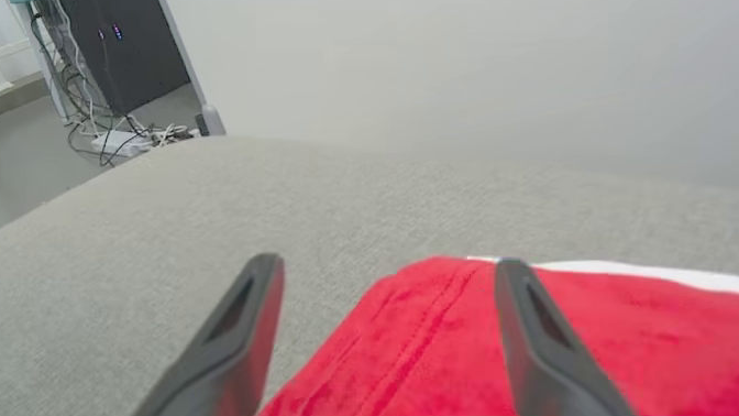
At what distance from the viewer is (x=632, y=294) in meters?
0.169

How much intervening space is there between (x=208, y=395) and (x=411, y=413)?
7.8cm

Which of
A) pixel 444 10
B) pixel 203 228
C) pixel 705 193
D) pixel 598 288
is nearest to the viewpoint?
pixel 598 288

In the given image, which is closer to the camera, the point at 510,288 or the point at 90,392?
the point at 510,288

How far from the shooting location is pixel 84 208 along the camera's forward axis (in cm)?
46.7

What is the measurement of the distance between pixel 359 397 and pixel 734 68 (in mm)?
537

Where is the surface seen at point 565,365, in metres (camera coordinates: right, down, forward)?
(0.029, 0.023, 0.077)

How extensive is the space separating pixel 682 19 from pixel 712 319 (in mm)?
469

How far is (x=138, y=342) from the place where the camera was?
27.6 cm

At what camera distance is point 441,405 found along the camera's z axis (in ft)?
0.456

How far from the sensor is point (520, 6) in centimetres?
61.2

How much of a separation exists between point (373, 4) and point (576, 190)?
505 mm

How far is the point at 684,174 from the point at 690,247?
0.386 meters

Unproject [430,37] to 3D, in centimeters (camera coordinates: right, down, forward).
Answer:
(8.0, -22.0, 71.0)

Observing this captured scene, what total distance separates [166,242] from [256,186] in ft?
0.279

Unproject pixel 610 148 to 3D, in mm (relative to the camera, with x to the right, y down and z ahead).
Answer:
(283, -71, 625)

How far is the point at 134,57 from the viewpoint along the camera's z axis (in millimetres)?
1959

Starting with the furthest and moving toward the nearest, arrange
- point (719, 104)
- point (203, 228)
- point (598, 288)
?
1. point (719, 104)
2. point (203, 228)
3. point (598, 288)

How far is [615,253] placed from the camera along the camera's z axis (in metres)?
0.257

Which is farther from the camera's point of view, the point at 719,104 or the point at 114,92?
the point at 114,92

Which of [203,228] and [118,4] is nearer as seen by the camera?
[203,228]

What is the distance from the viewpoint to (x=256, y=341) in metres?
0.087

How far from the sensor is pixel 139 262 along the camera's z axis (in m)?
0.353
